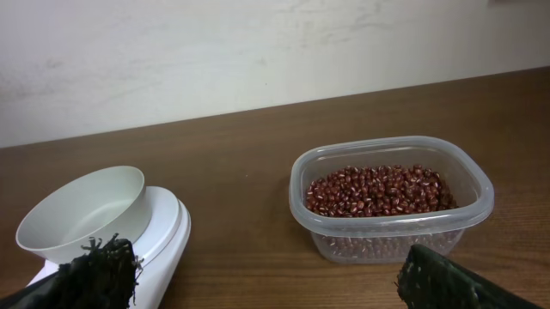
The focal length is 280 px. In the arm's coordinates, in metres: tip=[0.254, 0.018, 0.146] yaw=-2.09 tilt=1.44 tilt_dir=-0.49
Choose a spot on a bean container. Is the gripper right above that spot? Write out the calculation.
Bean container: at (373, 239)
Spot straight below the gripper: below the picture
Error right in the picture ≈ 0.059 m
Error up in the picture ≈ 0.089 m
Picture right, in the arm's axes = (cos(yaw), sin(yaw)) = (cos(-2.09), sin(-2.09)) = (-0.496, -0.868)
Picture up, in the arm's axes = (-sin(yaw), cos(yaw)) = (0.868, -0.496)
Move = error right × picture right + error up × picture up = 0.059 × (-0.496, -0.868) + 0.089 × (0.868, -0.496) = (0.048, -0.095) m
Goal = tip + move = (0.254, 0.018) + (0.048, -0.095) = (0.302, -0.077) m
Length of the move = √(0.048² + (-0.095)²) = 0.106 m
Lined up (within 0.02 m)? 0.106 ≥ 0.02, so no
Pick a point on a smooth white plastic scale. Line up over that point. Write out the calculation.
Smooth white plastic scale: at (159, 245)
Spot straight below the gripper: below the picture
Error right in the picture ≈ -0.140 m
Error up in the picture ≈ 0.123 m
Picture right, in the arm's axes = (cos(yaw), sin(yaw)) = (cos(-2.09), sin(-2.09)) = (-0.496, -0.868)
Picture up, in the arm's axes = (-sin(yaw), cos(yaw)) = (0.868, -0.496)
Move = error right × picture right + error up × picture up = -0.140 × (-0.496, -0.868) + 0.123 × (0.868, -0.496) = (0.176, 0.061) m
Goal = tip + move = (0.254, 0.018) + (0.176, 0.061) = (0.430, 0.079) m
Length of the move = √(0.176² + 0.061²) = 0.186 m
Lined up before the move (within 0.02 m)? 0.186 ≥ 0.02, so no
